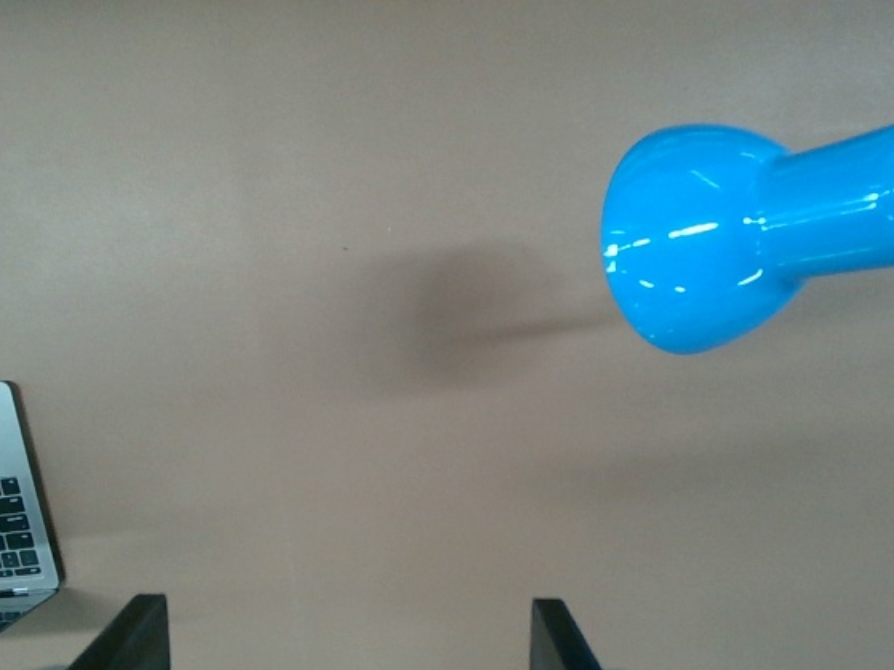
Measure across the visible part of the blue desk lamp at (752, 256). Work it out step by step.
True size ≈ 8.9 cm
Opposite edges: (752, 133), (753, 326)
Size in pixels = √((753 - 752)² + (326 - 133)²) = 193 px
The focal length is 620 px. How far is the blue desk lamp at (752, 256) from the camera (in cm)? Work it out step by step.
Distance = focal length · true size / size in pixels = 620 · 8.9 / 193 = 28.6 cm
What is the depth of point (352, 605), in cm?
60.5
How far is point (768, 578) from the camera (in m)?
0.582
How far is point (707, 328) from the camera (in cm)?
29.9
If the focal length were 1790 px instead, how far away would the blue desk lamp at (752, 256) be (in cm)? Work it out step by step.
Distance = focal length · true size / size in pixels = 1790 · 8.9 / 193 = 82.5 cm
